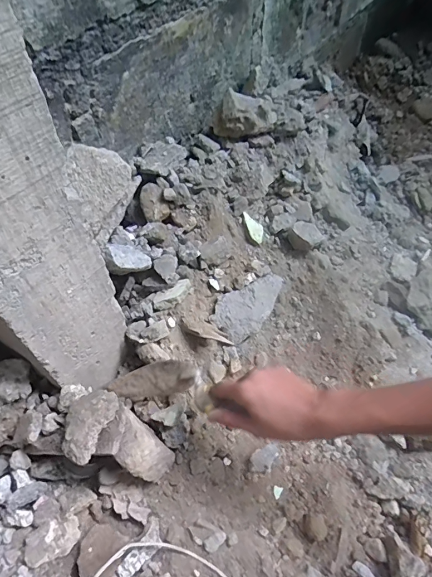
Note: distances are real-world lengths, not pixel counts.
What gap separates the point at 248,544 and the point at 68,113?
0.60 meters

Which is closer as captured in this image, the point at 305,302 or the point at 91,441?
the point at 91,441

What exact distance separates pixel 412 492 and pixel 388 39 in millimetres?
1223

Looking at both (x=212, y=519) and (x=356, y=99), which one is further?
(x=356, y=99)

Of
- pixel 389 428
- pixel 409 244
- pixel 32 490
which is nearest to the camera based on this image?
pixel 389 428

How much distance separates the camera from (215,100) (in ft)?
2.39

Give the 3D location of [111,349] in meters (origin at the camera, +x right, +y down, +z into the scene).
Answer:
(-0.149, 0.088, 0.546)

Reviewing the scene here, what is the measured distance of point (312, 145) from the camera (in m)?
0.70

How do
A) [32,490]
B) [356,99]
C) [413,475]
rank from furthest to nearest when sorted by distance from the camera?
[356,99], [413,475], [32,490]

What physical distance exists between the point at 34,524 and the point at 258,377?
0.34 m

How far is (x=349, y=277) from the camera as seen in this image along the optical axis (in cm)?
67.7

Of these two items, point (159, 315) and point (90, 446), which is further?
point (159, 315)

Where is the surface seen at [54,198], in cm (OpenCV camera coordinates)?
(-14.4, -8.1, 34.5)

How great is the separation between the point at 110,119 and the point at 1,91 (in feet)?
0.99

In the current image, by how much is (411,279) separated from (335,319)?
170mm

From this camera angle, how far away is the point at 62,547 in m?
0.47

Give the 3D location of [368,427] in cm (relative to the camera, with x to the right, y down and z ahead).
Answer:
(14.8, 13.5, 37.1)

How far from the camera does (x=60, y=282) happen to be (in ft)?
1.32

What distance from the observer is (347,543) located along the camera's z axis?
506 mm

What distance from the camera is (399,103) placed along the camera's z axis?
1120 millimetres

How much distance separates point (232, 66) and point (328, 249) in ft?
1.26

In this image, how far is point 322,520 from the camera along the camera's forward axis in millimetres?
522

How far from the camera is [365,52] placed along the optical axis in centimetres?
115.3
